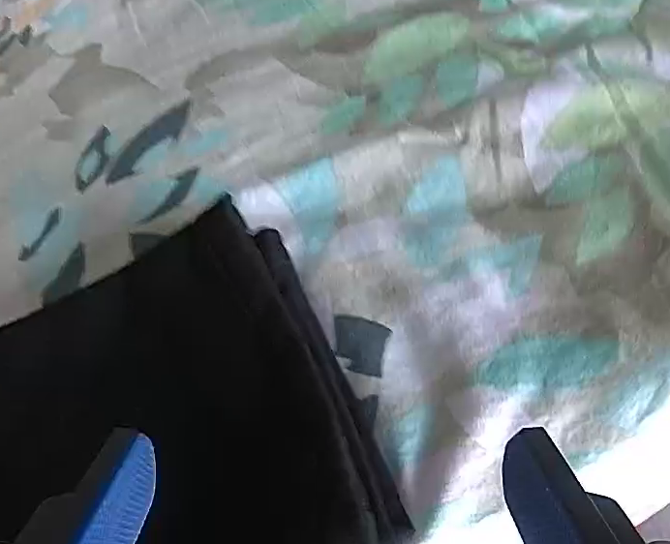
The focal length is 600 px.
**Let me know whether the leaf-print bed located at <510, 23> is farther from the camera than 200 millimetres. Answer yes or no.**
Yes

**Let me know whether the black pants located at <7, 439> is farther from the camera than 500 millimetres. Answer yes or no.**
No

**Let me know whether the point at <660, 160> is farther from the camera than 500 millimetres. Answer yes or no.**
No

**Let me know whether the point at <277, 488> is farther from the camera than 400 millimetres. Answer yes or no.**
No

